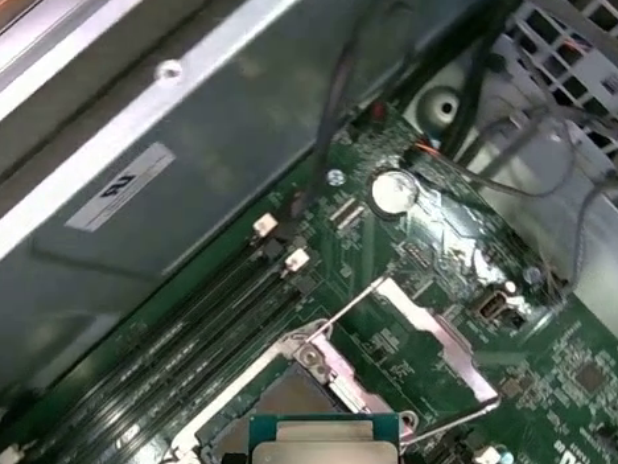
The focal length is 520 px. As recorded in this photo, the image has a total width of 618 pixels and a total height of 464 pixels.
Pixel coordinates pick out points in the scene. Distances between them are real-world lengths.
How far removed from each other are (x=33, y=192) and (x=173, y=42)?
0.04 meters

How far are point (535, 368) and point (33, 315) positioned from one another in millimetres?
206

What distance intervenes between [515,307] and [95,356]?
19.2 centimetres

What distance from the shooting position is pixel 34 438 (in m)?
0.22

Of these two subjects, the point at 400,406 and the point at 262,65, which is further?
the point at 400,406

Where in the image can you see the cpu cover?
[457,361]

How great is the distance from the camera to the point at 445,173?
247 millimetres

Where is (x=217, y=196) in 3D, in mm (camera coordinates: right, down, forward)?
(-35, -14, 201)

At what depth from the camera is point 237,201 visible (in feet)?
0.75

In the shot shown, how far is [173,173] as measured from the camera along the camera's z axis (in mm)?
152

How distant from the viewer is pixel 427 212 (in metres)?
0.24

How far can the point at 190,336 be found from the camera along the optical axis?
230mm

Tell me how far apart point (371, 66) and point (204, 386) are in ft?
0.51

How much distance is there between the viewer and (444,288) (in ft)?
0.78

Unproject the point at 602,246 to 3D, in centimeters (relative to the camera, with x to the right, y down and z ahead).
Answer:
(14.6, 0.7, 25.7)

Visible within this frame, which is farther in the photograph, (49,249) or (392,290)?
(392,290)

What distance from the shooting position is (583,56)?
0.732ft
